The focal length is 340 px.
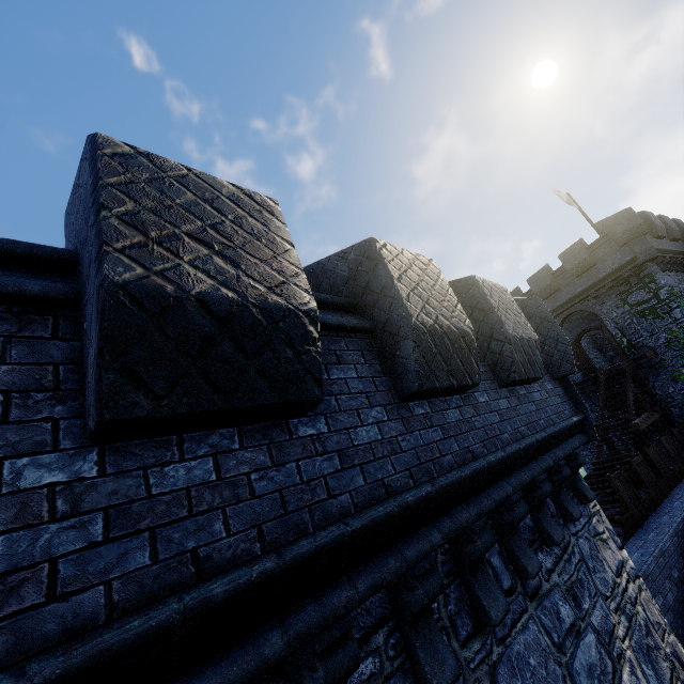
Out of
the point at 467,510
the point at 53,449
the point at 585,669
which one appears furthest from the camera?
the point at 585,669

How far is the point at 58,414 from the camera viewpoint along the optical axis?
1.69 metres

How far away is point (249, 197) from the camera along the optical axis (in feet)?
8.97

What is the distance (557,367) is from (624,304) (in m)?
18.2

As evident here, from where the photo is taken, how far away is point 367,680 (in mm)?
2398

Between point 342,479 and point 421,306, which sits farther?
point 421,306

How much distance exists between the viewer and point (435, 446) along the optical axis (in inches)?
136

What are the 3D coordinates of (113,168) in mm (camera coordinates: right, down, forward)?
(-1346, -1025, 2018)

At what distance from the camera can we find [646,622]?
5301 mm

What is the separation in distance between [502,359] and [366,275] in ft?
8.93

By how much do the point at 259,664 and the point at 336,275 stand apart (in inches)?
138

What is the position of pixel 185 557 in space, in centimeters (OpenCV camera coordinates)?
(-78, 108, 171)

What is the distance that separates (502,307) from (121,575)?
5.71 meters

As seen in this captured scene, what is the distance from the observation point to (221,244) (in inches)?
88.8

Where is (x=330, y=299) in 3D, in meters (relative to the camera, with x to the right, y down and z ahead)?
(-0.12, -0.45, 3.65)

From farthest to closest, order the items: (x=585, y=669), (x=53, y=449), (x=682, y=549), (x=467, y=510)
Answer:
1. (x=682, y=549)
2. (x=585, y=669)
3. (x=467, y=510)
4. (x=53, y=449)

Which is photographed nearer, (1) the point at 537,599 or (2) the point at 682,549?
(1) the point at 537,599

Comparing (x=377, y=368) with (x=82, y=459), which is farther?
(x=377, y=368)

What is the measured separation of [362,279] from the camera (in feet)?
12.8

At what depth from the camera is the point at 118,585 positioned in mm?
1508

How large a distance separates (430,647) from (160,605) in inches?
88.3

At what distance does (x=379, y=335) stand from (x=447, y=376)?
853mm

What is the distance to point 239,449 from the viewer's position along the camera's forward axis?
2168 mm
